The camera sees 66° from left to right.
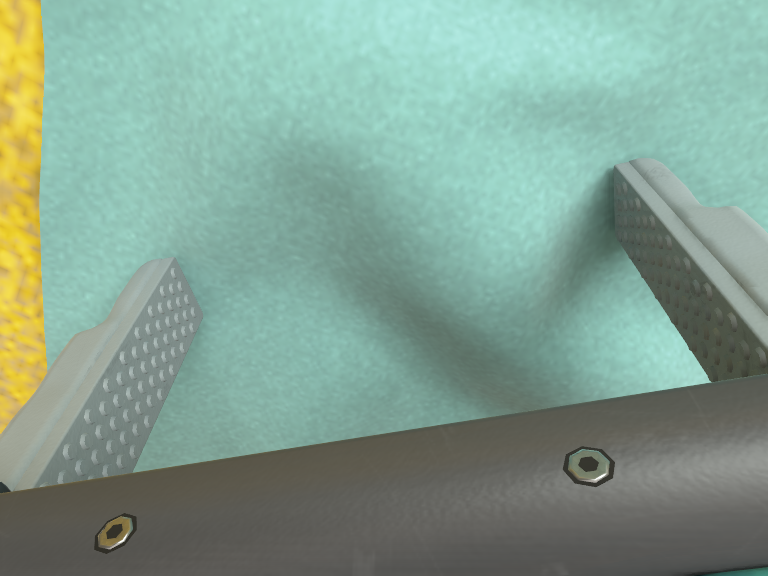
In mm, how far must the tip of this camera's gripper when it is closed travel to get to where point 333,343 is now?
37

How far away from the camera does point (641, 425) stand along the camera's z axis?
0.060 metres

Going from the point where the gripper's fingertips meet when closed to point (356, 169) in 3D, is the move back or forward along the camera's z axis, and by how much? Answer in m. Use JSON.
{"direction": "back", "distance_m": 0.022}

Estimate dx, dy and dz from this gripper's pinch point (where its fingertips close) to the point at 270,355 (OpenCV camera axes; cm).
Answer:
(-3.6, 3.1, 2.3)

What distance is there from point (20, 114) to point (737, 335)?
15.4 centimetres

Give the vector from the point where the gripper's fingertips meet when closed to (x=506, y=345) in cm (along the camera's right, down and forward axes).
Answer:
(3.0, 2.6, 0.1)

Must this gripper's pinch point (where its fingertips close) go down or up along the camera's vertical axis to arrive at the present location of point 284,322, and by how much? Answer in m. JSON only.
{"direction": "down", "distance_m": 0.021}

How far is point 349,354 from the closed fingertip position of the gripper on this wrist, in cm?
3.9

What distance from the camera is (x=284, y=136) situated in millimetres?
129

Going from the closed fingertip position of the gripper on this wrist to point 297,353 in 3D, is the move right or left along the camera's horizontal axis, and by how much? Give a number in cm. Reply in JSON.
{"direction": "left", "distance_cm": 2.7}

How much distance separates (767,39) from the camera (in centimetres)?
12.5

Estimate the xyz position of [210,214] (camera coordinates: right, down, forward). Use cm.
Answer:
(-4.2, -1.8, 14.4)

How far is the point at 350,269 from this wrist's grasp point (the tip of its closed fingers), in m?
0.012

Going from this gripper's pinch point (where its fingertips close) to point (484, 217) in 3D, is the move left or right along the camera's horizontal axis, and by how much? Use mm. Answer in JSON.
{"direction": "right", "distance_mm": 21}

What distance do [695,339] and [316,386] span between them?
107 mm

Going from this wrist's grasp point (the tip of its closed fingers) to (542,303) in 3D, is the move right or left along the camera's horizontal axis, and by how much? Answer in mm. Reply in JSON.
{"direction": "right", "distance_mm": 38}

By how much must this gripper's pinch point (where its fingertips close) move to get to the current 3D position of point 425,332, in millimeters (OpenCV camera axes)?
(10, 23, 11)

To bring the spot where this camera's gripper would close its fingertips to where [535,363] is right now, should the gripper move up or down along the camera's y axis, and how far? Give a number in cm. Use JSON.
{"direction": "down", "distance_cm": 3.1}

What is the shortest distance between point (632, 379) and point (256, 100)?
121 mm

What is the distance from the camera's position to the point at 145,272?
0.486ft
